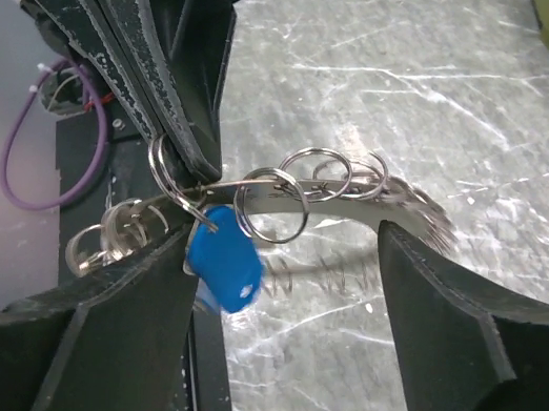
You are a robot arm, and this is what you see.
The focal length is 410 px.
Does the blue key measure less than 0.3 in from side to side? no
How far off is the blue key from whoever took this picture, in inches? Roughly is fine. 5
